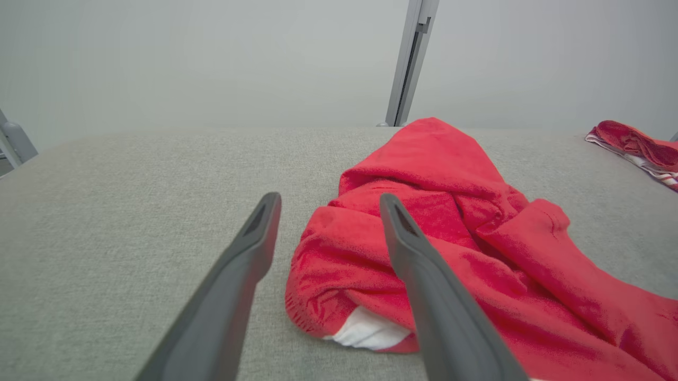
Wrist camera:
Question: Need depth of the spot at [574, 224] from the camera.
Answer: It's roughly 25.2cm from the lens.

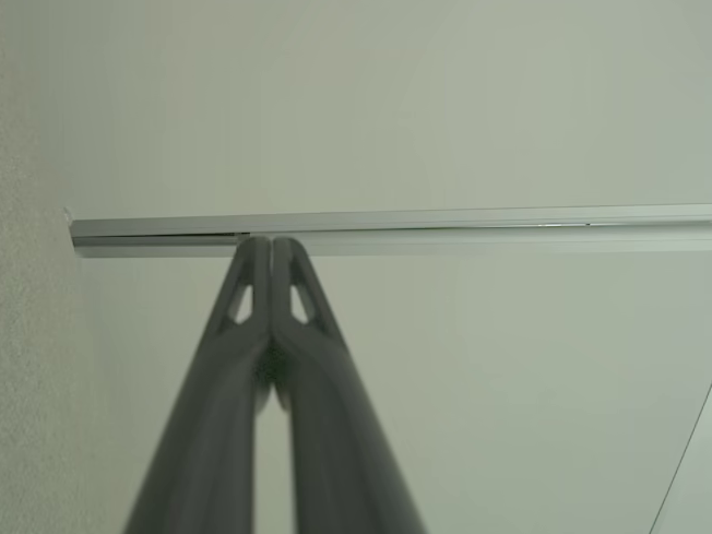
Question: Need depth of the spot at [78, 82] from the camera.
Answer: It's roughly 60.8cm from the lens.

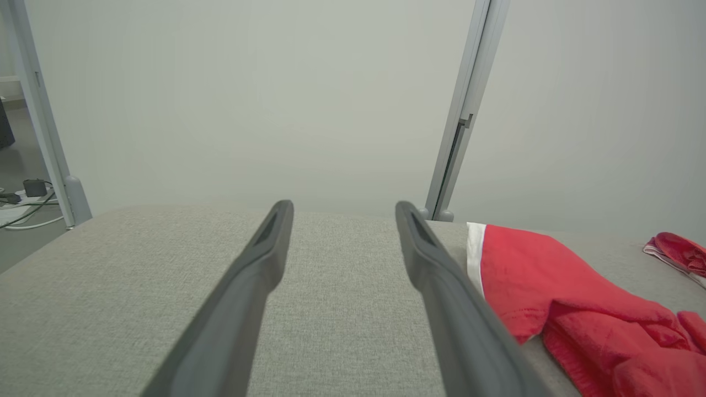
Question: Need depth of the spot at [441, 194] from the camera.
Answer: It's roughly 75.4cm from the lens.

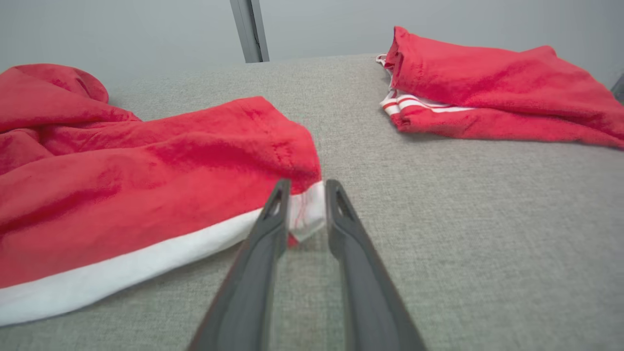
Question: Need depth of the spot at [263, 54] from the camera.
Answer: It's roughly 61.4cm from the lens.

